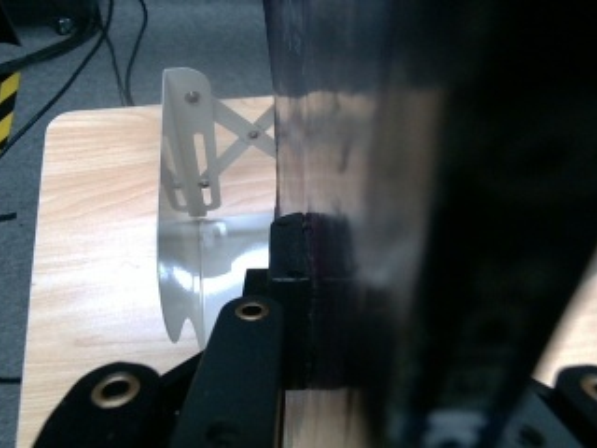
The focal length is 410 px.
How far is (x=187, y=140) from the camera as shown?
26.2 centimetres

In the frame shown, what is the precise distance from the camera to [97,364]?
0.300 meters

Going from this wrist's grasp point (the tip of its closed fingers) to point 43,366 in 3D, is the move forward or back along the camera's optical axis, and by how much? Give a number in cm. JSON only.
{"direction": "forward", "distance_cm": 18.1}

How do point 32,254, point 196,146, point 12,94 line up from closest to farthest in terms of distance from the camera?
point 196,146 → point 32,254 → point 12,94

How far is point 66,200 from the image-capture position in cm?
35.5

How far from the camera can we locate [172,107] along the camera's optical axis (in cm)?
23.4

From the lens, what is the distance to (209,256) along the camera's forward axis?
13.66 inches

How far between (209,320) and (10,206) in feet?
3.182

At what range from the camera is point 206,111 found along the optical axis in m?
0.245

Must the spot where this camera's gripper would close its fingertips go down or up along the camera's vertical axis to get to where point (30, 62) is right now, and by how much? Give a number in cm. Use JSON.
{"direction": "up", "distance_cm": 51.3}

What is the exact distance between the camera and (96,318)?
1.030ft

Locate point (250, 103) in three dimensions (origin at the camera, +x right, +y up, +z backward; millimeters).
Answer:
(-50, 127, -424)

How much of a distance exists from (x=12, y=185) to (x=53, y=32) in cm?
58.7

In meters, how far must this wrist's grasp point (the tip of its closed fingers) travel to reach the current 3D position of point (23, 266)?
1.069

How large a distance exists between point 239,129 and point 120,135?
0.603 ft

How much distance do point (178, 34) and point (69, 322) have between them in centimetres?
130.2

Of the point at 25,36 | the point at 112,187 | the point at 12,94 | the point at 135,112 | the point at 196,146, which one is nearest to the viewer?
the point at 196,146

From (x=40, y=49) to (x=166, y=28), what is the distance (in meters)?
0.409

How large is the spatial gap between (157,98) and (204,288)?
105.8 cm

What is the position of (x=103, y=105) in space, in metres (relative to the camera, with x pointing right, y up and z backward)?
(-0.587, 0.356, -1.187)

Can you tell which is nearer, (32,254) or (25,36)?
(32,254)

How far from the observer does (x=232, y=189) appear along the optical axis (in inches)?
14.93

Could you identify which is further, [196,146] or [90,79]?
[90,79]

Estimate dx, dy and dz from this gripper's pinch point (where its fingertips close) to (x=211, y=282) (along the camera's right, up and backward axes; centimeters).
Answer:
(-7.7, -4.2, -22.3)

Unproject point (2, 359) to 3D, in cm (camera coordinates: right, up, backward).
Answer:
(-64.7, -29.7, -84.7)

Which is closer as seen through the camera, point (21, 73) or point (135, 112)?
point (135, 112)

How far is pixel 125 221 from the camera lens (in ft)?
1.159
